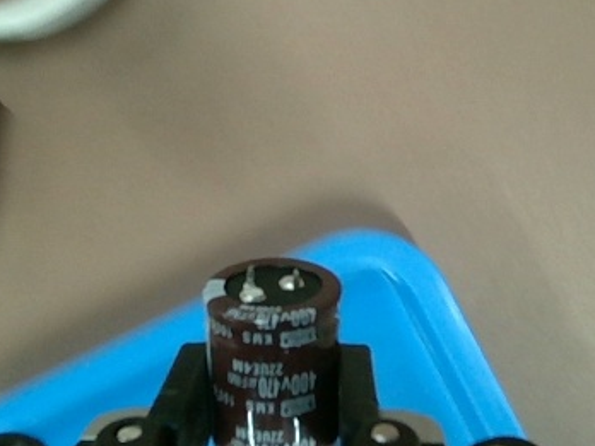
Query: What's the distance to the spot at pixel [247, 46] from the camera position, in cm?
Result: 29.4
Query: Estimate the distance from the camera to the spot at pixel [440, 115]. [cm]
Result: 29.0
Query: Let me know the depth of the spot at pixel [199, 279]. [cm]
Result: 32.0
